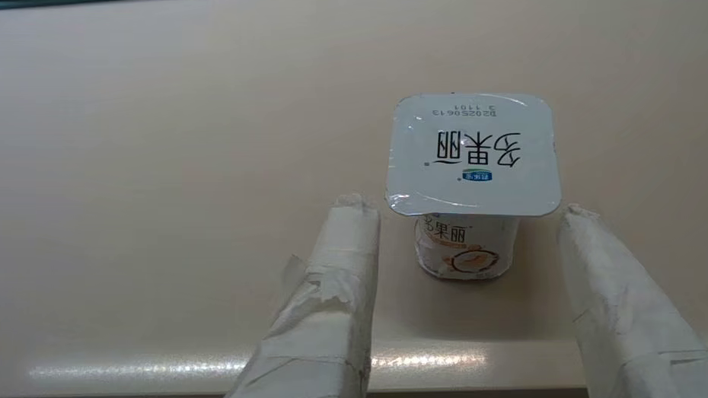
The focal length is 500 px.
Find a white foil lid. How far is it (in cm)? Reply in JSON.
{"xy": [471, 157], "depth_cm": 18.9}
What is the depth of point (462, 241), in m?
0.20
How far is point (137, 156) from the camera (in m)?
0.28
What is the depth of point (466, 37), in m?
0.33
